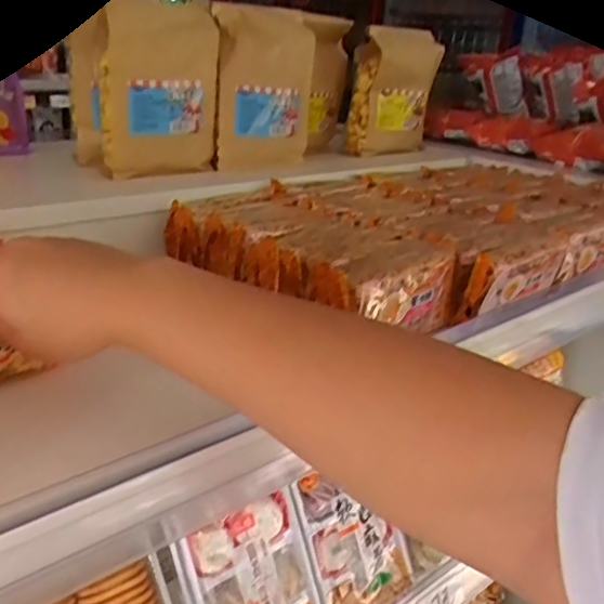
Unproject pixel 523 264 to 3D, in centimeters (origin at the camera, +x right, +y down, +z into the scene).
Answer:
(19.4, -3.3, 53.2)

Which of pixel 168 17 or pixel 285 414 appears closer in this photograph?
pixel 285 414

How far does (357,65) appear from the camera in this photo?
0.875 metres

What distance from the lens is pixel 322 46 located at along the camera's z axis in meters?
0.845

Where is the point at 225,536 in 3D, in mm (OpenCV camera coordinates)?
(-66, 201, 521)

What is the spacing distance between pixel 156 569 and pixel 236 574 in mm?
67

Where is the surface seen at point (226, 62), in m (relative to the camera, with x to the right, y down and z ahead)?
(-0.088, -0.280, 0.708)

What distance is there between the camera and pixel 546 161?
896mm

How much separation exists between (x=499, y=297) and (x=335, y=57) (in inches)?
19.86

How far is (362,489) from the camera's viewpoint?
309 millimetres

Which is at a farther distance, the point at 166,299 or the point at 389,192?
the point at 389,192

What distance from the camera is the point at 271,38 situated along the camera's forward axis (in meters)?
0.710

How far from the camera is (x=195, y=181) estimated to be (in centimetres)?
74.3

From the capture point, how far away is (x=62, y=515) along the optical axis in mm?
335

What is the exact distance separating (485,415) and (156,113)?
21.10 inches

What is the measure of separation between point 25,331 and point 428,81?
0.719m

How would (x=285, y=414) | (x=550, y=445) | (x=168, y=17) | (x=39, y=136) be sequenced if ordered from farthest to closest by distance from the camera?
(x=39, y=136)
(x=168, y=17)
(x=285, y=414)
(x=550, y=445)

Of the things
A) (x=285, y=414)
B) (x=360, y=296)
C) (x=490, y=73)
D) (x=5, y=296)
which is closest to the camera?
(x=285, y=414)

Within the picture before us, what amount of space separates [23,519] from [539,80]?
945 mm

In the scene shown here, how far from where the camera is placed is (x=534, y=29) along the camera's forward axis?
208.1 cm

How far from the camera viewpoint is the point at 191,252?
23.32 inches

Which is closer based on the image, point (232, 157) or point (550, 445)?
point (550, 445)

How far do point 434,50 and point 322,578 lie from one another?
0.698 metres
